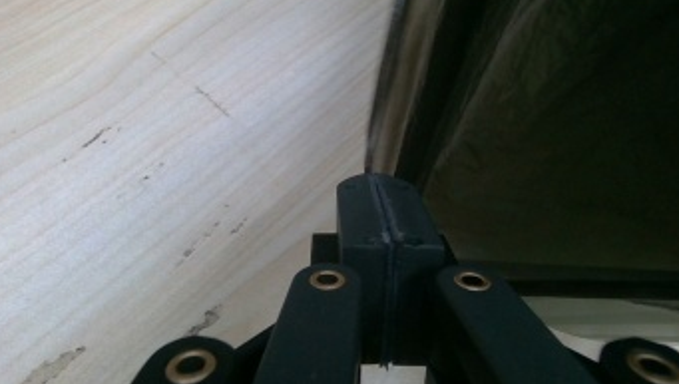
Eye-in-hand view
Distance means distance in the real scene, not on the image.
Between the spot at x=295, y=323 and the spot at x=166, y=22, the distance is 175 mm.
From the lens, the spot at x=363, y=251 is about 82 mm away.
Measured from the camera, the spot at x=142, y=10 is 192 mm away.
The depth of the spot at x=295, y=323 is 65 mm.
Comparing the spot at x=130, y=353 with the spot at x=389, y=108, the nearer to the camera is the spot at x=130, y=353.
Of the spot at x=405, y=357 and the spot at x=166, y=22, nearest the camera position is the spot at x=405, y=357.
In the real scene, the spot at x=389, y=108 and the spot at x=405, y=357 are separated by 134 mm, point to point.
